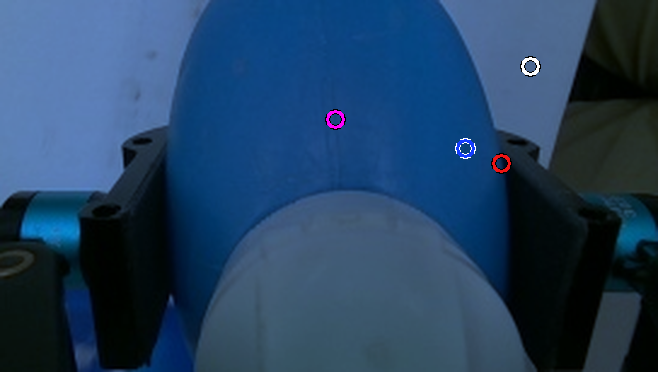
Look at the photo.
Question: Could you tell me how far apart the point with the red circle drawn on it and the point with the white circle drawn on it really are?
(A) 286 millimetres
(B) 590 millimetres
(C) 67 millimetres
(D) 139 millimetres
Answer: (A) 286 millimetres

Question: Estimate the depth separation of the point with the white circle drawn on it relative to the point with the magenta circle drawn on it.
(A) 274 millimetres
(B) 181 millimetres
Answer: (A) 274 millimetres

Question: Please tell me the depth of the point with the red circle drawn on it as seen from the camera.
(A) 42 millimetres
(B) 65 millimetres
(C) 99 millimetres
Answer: (C) 99 millimetres

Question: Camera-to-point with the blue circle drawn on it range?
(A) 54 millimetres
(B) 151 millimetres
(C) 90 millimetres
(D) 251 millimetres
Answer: (C) 90 millimetres

